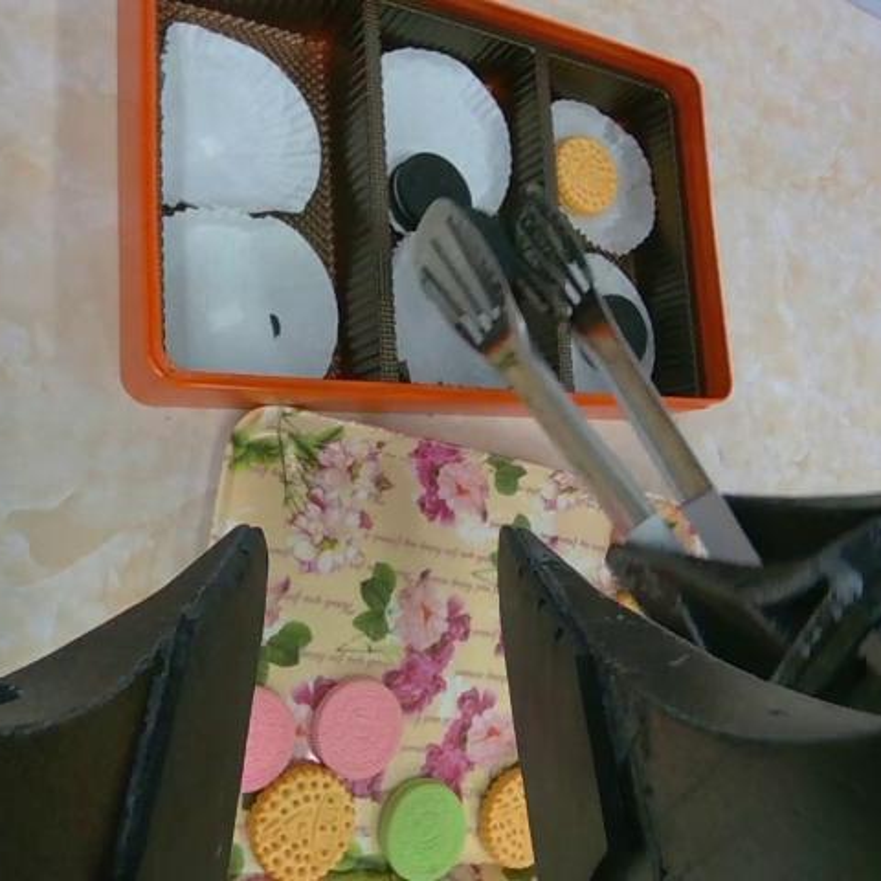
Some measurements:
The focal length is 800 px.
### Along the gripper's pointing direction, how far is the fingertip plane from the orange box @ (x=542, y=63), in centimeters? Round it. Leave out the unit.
35

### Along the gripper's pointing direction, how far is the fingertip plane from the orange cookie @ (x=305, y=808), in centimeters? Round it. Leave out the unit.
2

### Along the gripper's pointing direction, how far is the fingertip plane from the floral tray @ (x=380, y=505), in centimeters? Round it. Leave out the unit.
15

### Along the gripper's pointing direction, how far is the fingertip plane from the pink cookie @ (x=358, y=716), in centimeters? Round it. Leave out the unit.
6

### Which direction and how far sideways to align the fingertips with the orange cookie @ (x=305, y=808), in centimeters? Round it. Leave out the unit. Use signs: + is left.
3

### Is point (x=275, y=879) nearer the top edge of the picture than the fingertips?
no

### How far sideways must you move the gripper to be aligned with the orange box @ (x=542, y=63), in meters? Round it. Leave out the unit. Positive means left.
-0.09

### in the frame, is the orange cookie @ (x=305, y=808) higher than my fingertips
no

